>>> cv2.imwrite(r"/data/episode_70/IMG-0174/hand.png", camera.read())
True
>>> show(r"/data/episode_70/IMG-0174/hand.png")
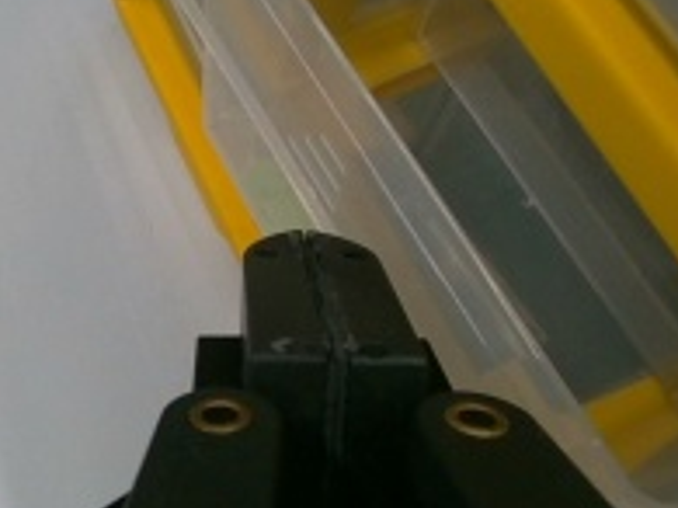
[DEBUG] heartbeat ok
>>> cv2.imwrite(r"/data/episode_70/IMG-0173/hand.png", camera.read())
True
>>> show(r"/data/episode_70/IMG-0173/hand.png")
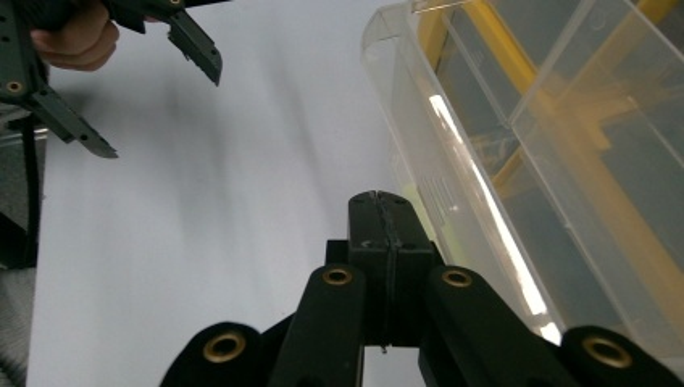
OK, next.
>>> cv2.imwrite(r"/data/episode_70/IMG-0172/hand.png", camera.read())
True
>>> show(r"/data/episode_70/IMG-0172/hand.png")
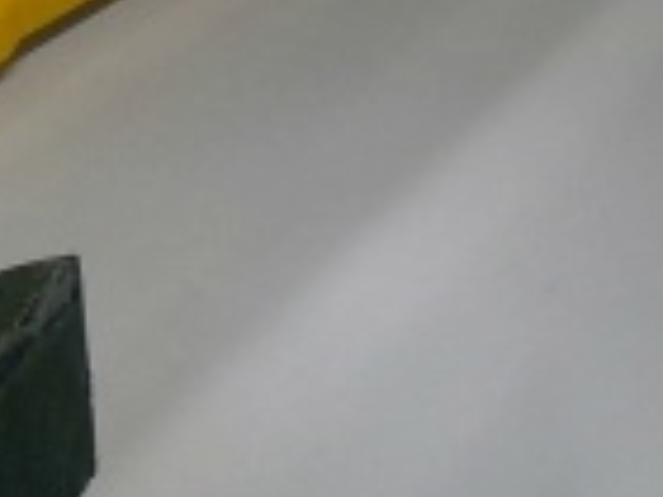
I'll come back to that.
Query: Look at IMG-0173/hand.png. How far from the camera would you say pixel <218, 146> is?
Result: 31 cm.
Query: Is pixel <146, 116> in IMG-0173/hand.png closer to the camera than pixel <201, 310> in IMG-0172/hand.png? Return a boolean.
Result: False
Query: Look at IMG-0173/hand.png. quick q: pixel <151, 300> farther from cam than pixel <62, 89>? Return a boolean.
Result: False
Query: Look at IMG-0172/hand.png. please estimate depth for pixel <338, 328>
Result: 24 cm.
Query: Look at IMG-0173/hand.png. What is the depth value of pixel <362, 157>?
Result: 31 cm.
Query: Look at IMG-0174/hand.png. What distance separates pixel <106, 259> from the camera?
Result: 30 cm.
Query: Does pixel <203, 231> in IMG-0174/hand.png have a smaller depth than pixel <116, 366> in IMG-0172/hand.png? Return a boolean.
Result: False
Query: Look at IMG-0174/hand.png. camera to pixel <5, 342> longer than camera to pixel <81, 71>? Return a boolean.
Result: False
